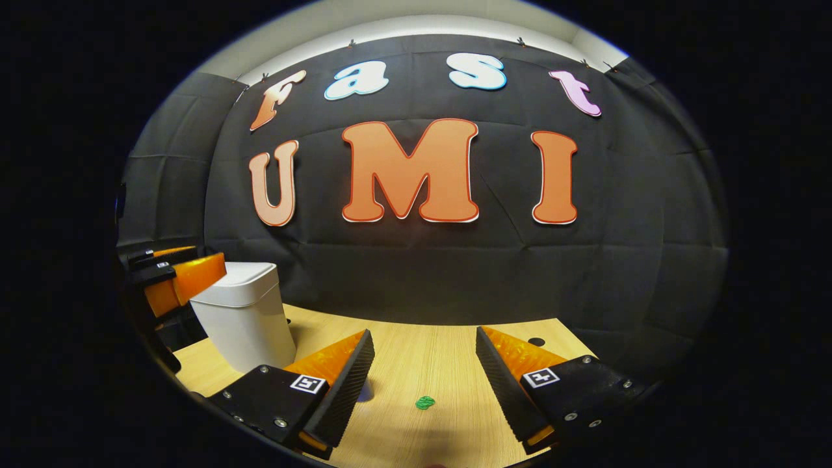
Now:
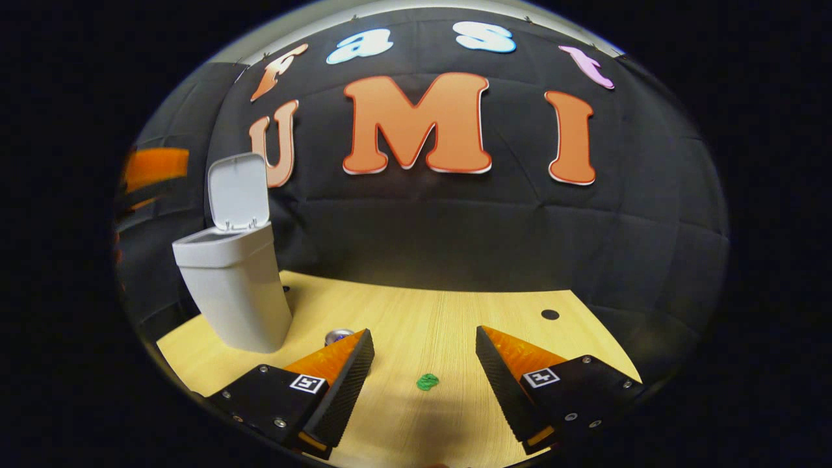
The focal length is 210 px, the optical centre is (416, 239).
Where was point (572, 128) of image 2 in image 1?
[555, 169]
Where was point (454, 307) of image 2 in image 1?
[447, 340]
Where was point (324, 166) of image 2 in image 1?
[324, 210]
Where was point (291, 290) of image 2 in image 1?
[293, 324]
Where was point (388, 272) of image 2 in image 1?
[385, 309]
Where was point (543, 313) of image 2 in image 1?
[530, 341]
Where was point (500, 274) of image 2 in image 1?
[488, 309]
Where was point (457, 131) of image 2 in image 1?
[447, 182]
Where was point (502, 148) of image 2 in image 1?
[488, 196]
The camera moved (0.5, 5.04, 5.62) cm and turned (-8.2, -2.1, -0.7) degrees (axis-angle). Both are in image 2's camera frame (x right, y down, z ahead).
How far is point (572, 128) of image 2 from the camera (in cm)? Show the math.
In image 1: (555, 169)
Lens distortion: too large to triangulate
Depth by eye ≈ 35.8 cm
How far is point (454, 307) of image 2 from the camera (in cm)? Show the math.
In image 1: (447, 340)
Lens distortion: too large to triangulate
Depth by eye ≈ 53.6 cm
